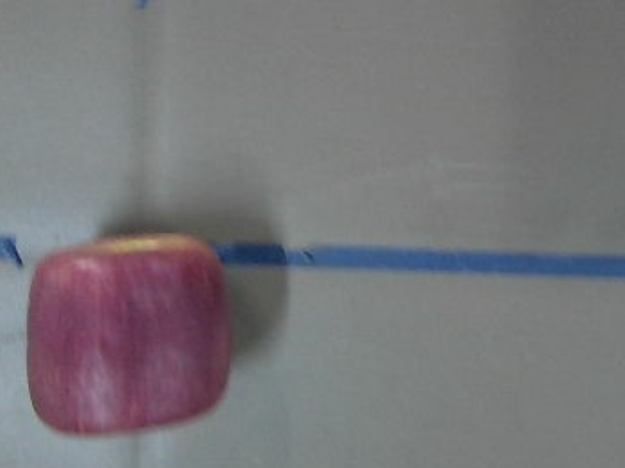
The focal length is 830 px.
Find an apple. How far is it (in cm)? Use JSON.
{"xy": [127, 319], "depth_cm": 29.5}
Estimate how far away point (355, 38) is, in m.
0.344
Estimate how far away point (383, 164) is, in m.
0.350
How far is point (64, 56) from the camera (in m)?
0.338
